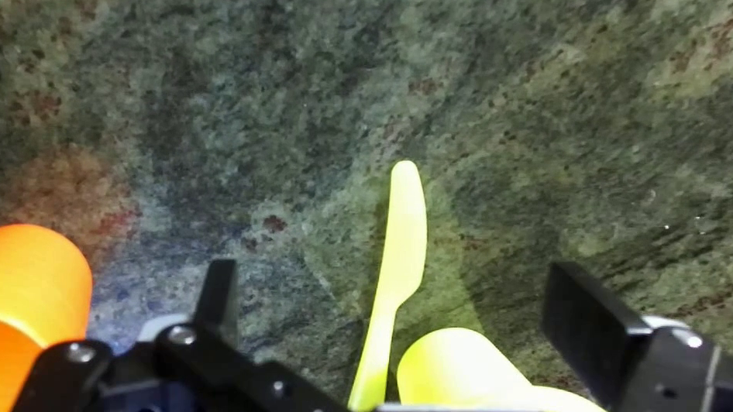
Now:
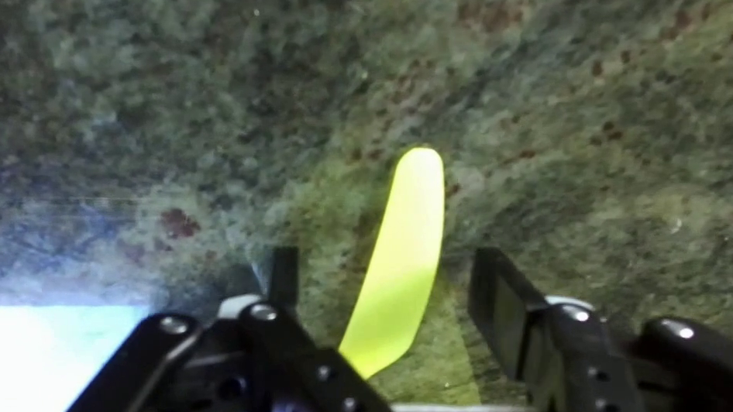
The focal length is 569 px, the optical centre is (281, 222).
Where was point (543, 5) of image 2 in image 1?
[453, 77]
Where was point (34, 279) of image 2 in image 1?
[196, 269]
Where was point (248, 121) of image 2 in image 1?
[307, 161]
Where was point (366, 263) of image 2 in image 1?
[384, 233]
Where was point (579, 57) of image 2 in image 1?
[480, 99]
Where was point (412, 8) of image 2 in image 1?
[384, 90]
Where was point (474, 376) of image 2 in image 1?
[467, 299]
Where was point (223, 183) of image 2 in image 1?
[297, 196]
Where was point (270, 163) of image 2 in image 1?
[321, 182]
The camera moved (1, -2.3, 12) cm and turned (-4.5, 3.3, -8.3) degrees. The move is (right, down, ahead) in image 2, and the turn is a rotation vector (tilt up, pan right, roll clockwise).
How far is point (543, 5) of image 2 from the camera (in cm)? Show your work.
Match in image 1: (453, 77)
Lens distortion: small
With the camera's turn undone = (453, 77) rotated by (4.5, -3.3, 8.3) degrees = (444, 56)
Shift in x = 444 − 543 = -99 px
Pixels from centre = 444 − 281 = 163 px
Depth = (focal length × move right − pixels from centre × move ahead) / shift = (569 × 1 − 163 × 12) / (-99) = (569 − 1956) / (-99) = -1387 / (-99) = 14.0 cm
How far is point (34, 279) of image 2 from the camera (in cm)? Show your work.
Match in image 1: (196, 269)
Lens distortion: small
With the camera's turn undone = (196, 269) rotated by (4.5, -3.3, 8.3) degrees = (160, 209)
Shift in x = 160 − 34 = 126 px
Pixels from centre = 160 − 281 = -121 px
Depth = (focal length × move right − pixels from centre × move ahead) / shift = (569 × 1 − (-121) × 12) / 126 = (569 − (-1452)) / 126 = 2021 / 126 = 16.0 cm
